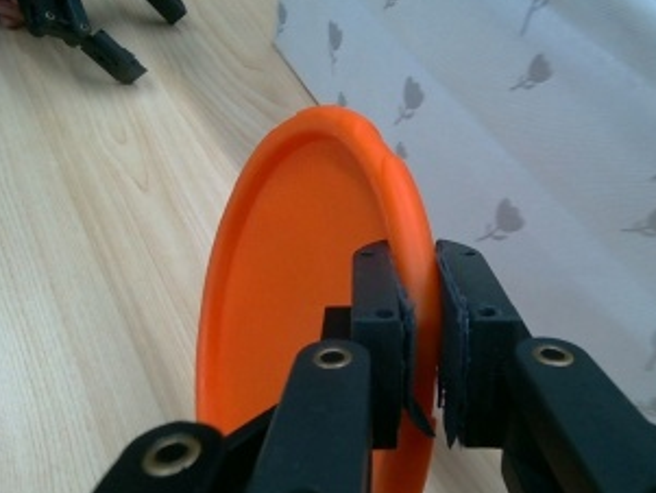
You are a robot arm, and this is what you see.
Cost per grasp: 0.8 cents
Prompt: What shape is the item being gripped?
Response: Round, with a raised rim

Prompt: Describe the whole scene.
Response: A black gripper holds a round orange object by its rim above a light wood-grain surface. A pale cloth or sheet with a grey floral pattern is on the right. Part of another black mechanical device shows at the top left.

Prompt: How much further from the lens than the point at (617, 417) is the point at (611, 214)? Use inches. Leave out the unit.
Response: 5.3

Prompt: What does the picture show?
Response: The picture shows a black robotic gripper pinching the edge of an orange, plate-like object over a wood-grain surface.

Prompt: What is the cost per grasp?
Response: The cost per grasp is 0.8 cents.

